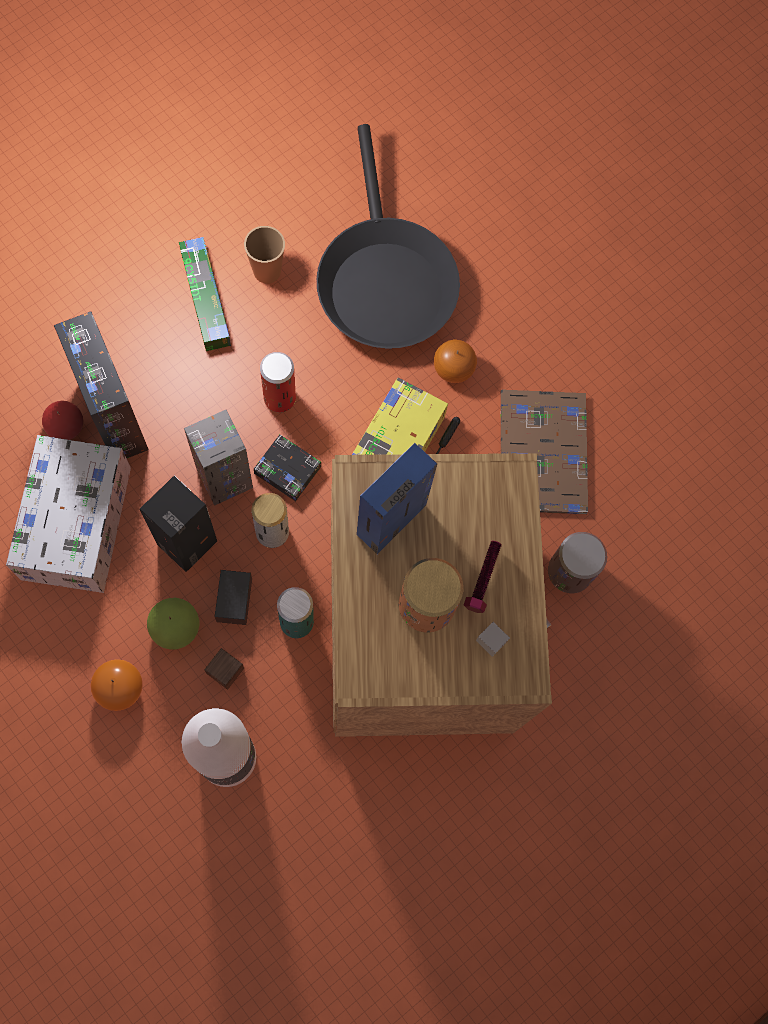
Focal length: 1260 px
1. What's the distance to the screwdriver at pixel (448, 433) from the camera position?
About 2.07 meters.
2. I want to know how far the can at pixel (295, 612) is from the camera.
About 1.85 meters.
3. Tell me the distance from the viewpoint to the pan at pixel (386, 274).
About 2.16 meters.
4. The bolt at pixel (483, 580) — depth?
About 1.64 meters.
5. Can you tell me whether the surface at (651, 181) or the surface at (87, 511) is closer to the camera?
The surface at (87, 511).
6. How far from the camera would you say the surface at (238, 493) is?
About 2.03 meters.
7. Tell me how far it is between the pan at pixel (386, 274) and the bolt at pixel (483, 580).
About 0.72 meters.
